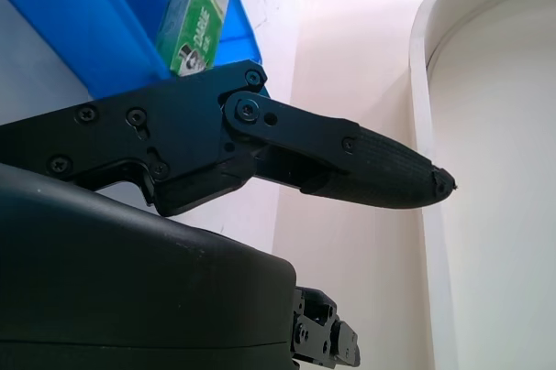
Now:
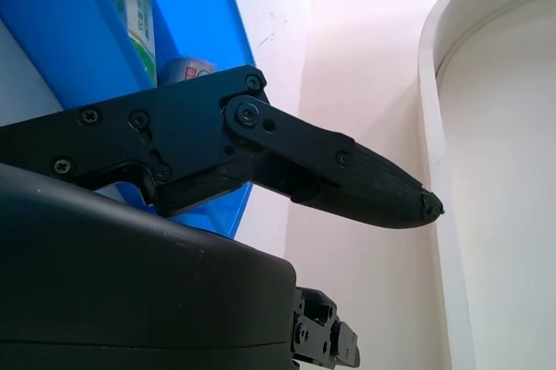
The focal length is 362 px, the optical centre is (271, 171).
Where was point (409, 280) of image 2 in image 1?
[397, 265]
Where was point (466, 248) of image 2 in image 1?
[452, 235]
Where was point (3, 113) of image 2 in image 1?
[4, 88]
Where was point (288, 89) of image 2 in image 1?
[282, 76]
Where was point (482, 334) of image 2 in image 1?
[465, 317]
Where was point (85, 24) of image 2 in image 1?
[85, 1]
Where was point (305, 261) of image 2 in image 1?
[296, 247]
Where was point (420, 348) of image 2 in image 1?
[406, 330]
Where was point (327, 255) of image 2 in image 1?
[317, 241]
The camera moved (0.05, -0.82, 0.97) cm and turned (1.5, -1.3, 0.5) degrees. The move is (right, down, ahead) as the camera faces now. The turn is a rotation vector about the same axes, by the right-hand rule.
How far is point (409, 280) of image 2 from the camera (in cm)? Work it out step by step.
Match in image 1: (397, 265)
Lens distortion: small
With the camera's turn undone = (397, 265) rotated by (-1.5, 1.3, -0.5) degrees = (408, 275)
Parallax in y = 275 - 280 = -5 px, too small to triangulate
Depth: about 72.5 cm
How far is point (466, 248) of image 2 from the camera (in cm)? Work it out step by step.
Match in image 1: (452, 235)
Lens distortion: small
With the camera's turn undone = (452, 235) rotated by (-1.5, 1.3, -0.5) degrees = (464, 244)
Parallax in y = 244 - 248 = -4 px, too small to triangulate
Depth: about 71.4 cm
